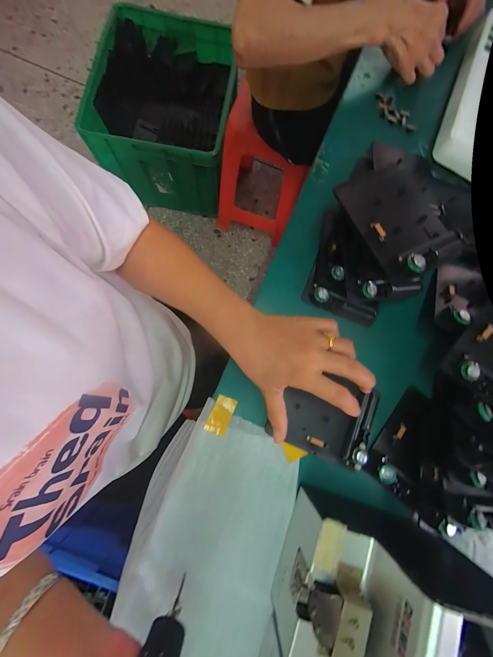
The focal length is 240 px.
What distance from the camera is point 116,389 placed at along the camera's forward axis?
0.762ft

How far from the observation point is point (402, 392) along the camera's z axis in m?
0.346

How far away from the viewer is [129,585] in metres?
0.274

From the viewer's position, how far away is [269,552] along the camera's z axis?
29.3 centimetres

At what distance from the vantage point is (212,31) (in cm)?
89.9

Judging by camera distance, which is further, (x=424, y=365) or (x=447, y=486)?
(x=424, y=365)

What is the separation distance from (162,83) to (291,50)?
917 mm

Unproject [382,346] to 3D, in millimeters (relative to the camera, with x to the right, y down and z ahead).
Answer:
(209, 28, 373)

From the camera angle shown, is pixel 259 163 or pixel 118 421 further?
pixel 259 163

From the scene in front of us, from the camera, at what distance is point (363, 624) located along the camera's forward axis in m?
0.201

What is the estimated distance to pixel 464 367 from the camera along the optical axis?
11.25 inches

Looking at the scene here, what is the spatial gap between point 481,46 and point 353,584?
0.793 metres

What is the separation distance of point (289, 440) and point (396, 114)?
1.838ft

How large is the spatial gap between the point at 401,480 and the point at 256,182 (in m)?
1.315

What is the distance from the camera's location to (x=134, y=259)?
0.276m

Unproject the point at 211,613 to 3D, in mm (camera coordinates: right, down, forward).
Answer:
(-40, 327, 277)

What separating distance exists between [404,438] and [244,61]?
64.2cm

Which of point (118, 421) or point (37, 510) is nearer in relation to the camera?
point (37, 510)

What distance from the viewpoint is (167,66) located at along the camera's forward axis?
37.05 inches

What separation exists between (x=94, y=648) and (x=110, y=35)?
5.113 feet

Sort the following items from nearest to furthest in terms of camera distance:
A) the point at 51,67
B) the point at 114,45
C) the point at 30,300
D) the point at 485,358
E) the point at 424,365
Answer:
the point at 30,300 → the point at 485,358 → the point at 424,365 → the point at 114,45 → the point at 51,67

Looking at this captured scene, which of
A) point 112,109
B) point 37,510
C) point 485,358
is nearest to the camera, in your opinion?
point 37,510

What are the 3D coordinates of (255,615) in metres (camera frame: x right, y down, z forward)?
(0.010, 0.331, 0.279)
